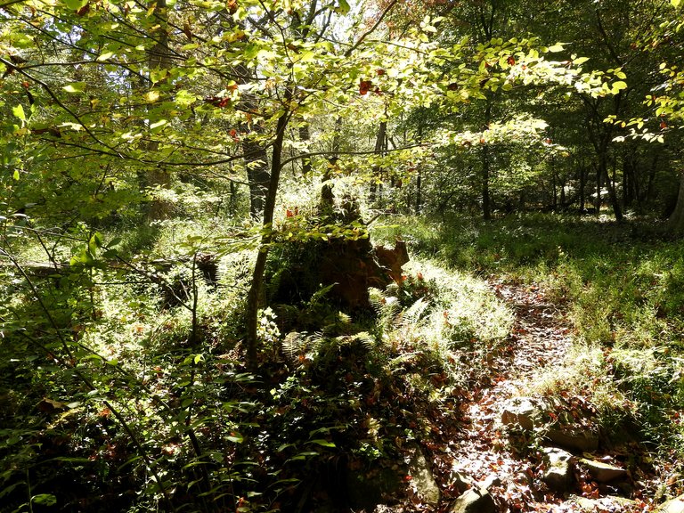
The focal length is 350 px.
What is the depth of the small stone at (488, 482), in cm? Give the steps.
Endpoints: (480, 488), (498, 476)
Actual size ≈ 25.3 cm
Size in pixels = sqrt((498 - 480)^2 + (488 - 476)^2) = 22 px
Distance = focal length * actual size / size in pixels = 350 * 25.3 / 22 = 402.5 cm
